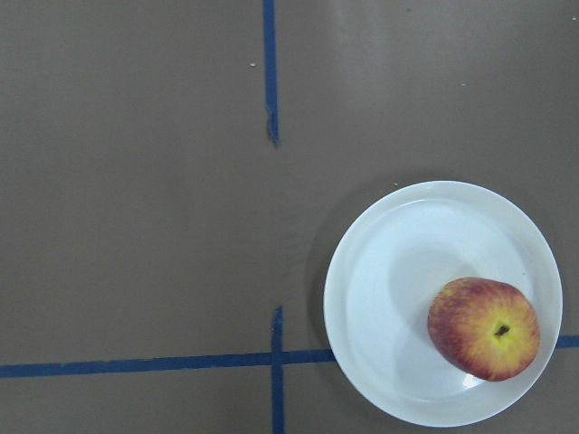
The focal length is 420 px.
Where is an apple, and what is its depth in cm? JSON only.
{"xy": [483, 325], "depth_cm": 29.2}
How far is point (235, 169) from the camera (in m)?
0.346
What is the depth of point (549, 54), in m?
0.365
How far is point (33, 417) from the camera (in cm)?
32.6
